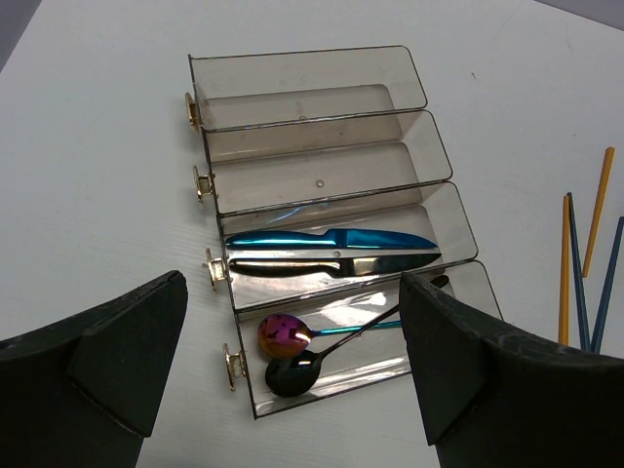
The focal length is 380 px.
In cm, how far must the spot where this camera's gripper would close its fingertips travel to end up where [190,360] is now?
23.0

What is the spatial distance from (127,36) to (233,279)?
0.297 meters

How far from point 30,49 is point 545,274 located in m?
0.603

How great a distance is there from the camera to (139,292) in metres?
0.116

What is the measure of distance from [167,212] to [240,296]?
0.359ft

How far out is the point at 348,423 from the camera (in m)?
0.345

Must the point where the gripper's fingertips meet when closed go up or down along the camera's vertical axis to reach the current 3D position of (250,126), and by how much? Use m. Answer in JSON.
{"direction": "up", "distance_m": 0.117}

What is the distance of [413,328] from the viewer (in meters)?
0.126

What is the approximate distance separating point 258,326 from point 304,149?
19.0cm

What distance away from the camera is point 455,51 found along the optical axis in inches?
19.37

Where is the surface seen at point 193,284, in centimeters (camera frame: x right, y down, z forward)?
(-10.4, 4.3, 35.6)

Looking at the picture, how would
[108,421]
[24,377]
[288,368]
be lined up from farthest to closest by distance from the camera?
[288,368] → [108,421] → [24,377]

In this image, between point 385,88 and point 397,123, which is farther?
point 385,88

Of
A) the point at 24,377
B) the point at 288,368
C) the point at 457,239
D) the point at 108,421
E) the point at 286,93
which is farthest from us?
the point at 286,93

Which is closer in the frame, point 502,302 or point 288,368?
point 288,368

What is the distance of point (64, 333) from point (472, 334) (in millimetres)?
91

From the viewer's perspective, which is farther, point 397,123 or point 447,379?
point 397,123

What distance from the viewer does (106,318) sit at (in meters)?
0.095

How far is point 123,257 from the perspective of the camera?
352 millimetres

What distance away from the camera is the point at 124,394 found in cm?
10.0

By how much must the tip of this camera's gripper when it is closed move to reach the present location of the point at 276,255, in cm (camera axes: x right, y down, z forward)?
(-2.2, 0.1, 22.5)

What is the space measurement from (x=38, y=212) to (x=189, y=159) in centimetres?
14.7

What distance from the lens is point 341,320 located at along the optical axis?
369mm

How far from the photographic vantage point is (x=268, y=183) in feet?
1.302

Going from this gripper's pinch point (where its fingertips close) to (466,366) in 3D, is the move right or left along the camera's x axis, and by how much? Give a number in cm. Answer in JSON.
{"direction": "right", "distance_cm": 4.1}

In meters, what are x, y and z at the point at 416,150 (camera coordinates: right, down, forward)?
(0.128, -0.099, 0.437)

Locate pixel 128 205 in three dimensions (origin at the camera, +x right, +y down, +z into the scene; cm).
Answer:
(-17.0, -3.1, 36.7)
